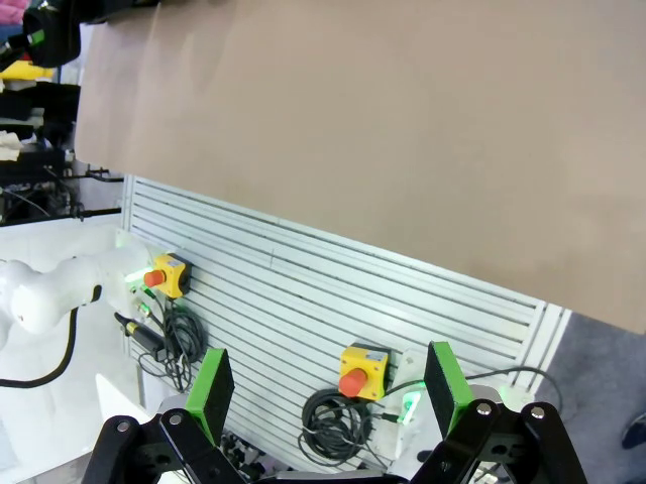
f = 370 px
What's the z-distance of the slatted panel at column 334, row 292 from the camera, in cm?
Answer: 65.1 centimetres
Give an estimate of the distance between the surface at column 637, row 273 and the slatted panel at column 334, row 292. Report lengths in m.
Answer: 0.485 metres
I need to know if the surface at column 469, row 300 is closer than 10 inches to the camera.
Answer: no
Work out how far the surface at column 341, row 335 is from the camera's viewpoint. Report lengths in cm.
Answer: 65.8 centimetres
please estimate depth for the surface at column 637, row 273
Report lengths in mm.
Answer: 308 millimetres
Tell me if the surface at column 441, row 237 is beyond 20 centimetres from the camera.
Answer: yes
